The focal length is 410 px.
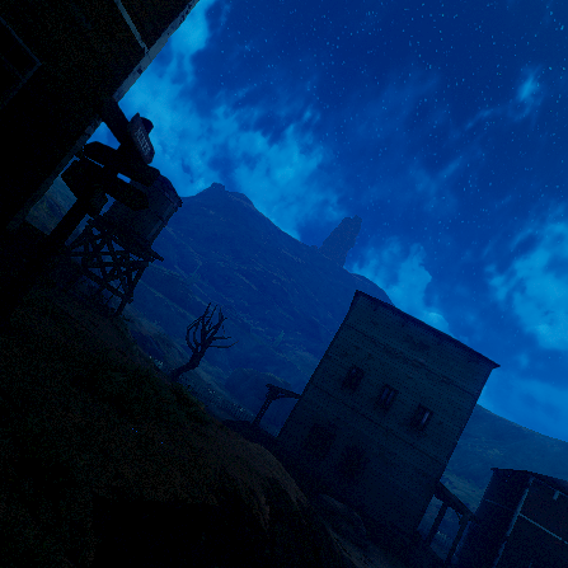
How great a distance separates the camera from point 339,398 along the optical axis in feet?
76.4

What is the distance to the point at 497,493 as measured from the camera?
27.1 metres

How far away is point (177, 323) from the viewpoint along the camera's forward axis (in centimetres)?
6554

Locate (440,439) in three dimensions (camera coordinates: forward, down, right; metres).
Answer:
(22.44, 8.19, 8.09)

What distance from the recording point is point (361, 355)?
23.9m

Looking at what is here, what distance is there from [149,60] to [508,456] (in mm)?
75783

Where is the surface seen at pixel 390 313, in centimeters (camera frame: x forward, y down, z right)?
(2457, 173, 612)

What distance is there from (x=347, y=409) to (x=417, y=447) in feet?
13.0

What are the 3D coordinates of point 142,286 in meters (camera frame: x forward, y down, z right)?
(62.14, 0.48, -22.41)

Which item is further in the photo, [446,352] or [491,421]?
[491,421]

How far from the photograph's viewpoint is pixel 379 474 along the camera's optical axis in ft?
72.4

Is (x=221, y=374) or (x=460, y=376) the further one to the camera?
(x=221, y=374)

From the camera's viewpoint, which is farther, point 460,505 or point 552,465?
point 552,465

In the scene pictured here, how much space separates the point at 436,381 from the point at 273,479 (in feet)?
60.0

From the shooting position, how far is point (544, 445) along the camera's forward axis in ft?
233

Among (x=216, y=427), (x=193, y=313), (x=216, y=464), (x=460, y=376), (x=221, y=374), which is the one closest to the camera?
(x=216, y=464)

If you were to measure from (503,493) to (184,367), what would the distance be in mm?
21016

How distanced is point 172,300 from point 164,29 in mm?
66290

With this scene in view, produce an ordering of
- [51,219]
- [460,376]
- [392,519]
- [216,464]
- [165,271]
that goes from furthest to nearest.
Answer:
1. [165,271]
2. [51,219]
3. [460,376]
4. [392,519]
5. [216,464]

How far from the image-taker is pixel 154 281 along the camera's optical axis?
2657 inches

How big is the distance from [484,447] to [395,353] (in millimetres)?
55239

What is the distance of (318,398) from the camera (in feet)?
76.6

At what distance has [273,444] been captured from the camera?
22.7 meters
